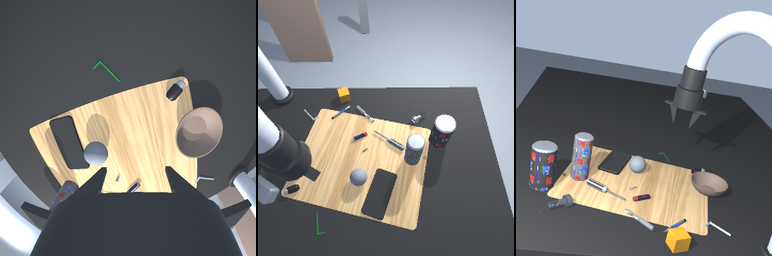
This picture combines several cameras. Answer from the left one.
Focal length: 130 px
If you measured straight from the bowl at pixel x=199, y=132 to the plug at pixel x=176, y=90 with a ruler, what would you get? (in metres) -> roughly 0.120 m
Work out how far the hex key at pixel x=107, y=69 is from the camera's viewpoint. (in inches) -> Estimated at 9.0 in.
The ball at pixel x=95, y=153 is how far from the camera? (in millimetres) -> The camera is 243 mm from the ball at pixel x=95, y=153.
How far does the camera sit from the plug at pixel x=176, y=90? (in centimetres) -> Depth: 21.6 cm.
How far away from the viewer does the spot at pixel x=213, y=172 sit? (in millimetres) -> Somewhere near 310 mm.
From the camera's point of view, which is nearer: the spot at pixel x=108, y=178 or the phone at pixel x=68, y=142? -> The phone at pixel x=68, y=142 is closer.
